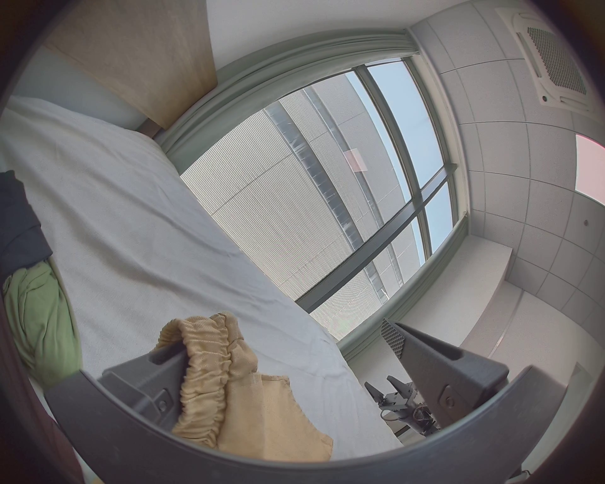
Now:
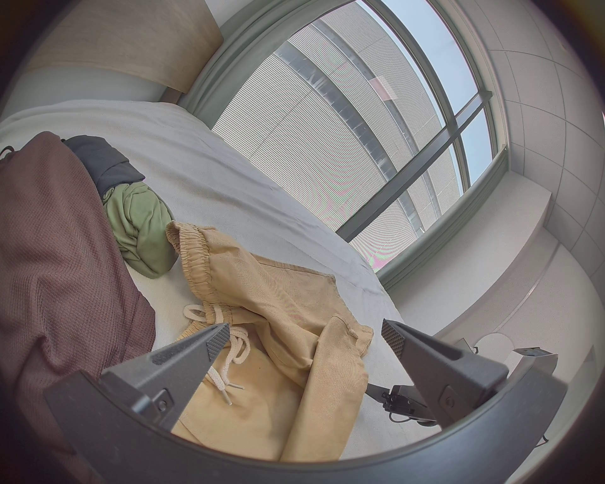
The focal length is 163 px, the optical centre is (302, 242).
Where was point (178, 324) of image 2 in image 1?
out of view
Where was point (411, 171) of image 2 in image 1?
[377, 243]
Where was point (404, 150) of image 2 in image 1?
[369, 219]
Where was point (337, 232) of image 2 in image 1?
[297, 301]
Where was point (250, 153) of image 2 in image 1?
[216, 208]
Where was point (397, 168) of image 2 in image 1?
[363, 238]
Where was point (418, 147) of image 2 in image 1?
[383, 219]
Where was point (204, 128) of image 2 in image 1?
[171, 172]
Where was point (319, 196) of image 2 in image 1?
[283, 263]
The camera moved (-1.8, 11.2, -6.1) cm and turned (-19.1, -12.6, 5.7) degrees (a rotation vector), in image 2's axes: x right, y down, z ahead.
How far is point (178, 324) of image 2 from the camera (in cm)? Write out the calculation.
Same point in image 1: out of view, so can't triangulate
Depth by eye: about 14.0 cm
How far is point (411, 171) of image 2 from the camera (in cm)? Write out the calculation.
Same point in image 1: (377, 243)
Lens distortion: too large to triangulate
Depth by eye: about 122.1 cm
